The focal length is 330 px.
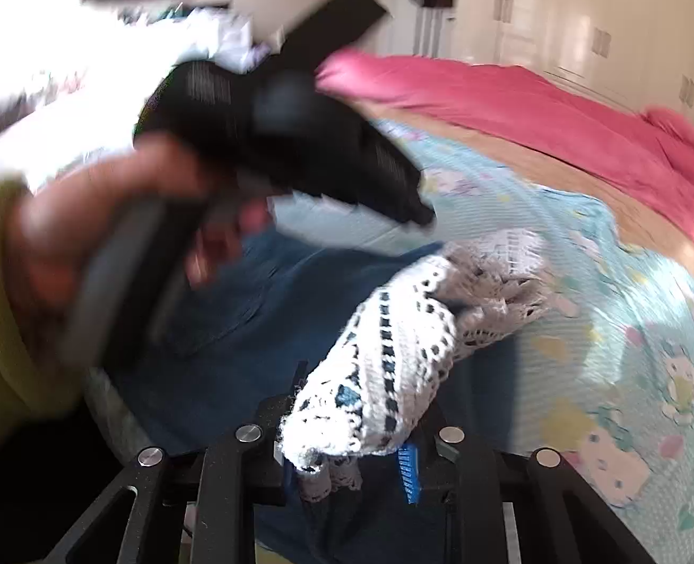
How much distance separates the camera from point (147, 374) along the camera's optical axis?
0.17 metres

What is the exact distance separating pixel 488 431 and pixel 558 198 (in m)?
0.40

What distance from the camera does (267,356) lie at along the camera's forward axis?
7.38 inches

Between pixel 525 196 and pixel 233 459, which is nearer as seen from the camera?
pixel 233 459

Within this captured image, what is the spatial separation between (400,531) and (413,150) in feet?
1.61

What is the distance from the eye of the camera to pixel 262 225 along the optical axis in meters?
0.14

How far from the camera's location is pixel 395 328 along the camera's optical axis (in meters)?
0.09

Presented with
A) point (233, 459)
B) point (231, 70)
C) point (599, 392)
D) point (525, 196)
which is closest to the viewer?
point (233, 459)

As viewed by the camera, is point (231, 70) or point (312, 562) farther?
point (312, 562)

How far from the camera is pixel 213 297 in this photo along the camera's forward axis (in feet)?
0.70

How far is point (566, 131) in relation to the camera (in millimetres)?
549

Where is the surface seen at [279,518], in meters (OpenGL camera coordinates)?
(-0.032, -0.111, -0.122)

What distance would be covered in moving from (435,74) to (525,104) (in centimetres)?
24.4

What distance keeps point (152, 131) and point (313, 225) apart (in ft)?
0.72

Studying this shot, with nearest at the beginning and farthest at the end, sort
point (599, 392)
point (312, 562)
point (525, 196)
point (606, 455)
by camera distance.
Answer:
point (312, 562)
point (606, 455)
point (599, 392)
point (525, 196)

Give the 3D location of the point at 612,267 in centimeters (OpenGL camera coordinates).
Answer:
(31.4, 2.1, -29.2)

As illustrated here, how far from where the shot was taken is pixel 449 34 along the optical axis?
234.5 cm

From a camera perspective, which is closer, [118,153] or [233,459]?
[233,459]

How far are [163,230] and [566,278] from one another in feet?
1.07

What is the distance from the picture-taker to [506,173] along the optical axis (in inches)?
16.85

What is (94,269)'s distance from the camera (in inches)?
4.03

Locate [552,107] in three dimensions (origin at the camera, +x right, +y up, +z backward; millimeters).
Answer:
(481, 416, -573)
